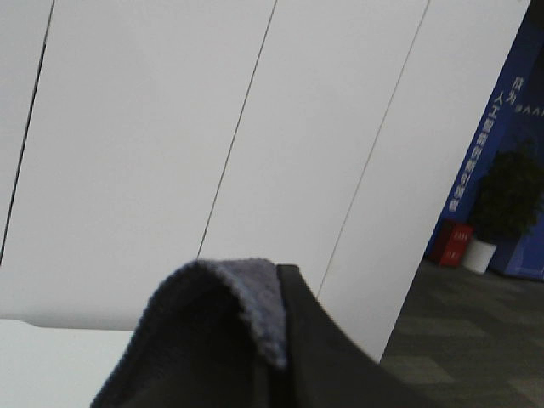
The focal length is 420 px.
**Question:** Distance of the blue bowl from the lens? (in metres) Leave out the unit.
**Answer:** Blue bowl not found

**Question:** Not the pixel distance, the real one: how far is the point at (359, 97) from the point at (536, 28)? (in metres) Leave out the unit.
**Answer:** 4.654

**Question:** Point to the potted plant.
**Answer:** (501, 200)

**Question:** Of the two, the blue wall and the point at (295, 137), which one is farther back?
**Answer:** blue wall

